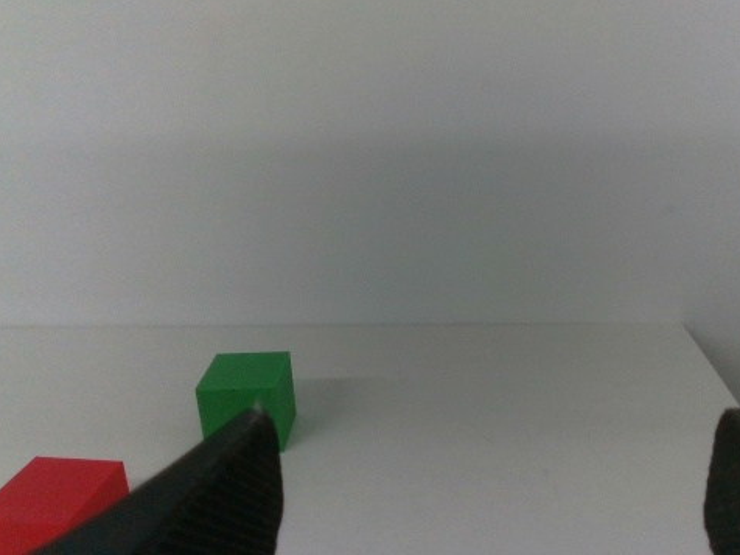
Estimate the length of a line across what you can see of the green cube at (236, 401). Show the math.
Physical span ≈ 6.5 cm
Edges: (198, 401), (294, 401)
Span in pixels = 294 - 198 = 96 px
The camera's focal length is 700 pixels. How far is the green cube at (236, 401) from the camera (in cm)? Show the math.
Distance from the camera = focal length * physical span / span in pixels = 700 * 6.5 / 96 = 47.4 cm
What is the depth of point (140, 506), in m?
0.084
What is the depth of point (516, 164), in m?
0.610
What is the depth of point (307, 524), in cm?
41.0
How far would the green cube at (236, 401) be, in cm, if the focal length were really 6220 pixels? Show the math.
Distance from the camera = focal length * physical span / span in pixels = 6220 * 6.5 / 96 = 421.1 cm
